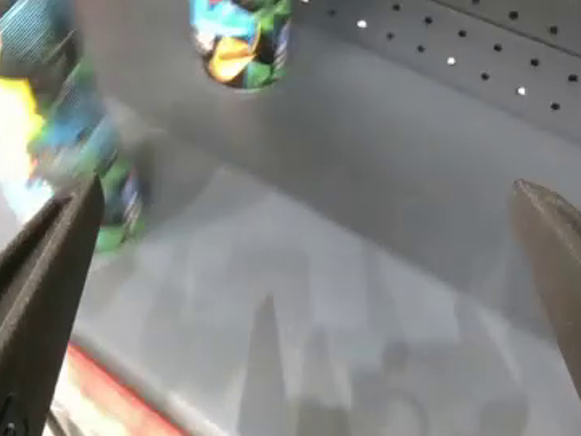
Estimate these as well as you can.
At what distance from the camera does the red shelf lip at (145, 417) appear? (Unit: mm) 253 millimeters
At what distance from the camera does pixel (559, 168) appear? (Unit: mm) 358 millimeters
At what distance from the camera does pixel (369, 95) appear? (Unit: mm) 397 millimeters
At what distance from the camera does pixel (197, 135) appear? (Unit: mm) 369 millimeters
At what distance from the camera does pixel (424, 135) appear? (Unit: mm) 375 millimeters
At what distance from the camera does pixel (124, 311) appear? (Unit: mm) 294 millimeters
